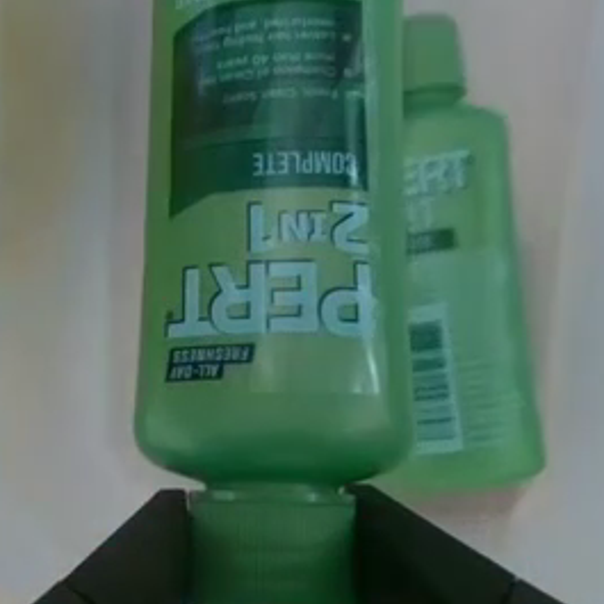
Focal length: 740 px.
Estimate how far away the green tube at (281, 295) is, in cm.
9.2
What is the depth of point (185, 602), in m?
0.087
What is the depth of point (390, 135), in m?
0.095
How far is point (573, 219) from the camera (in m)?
0.173
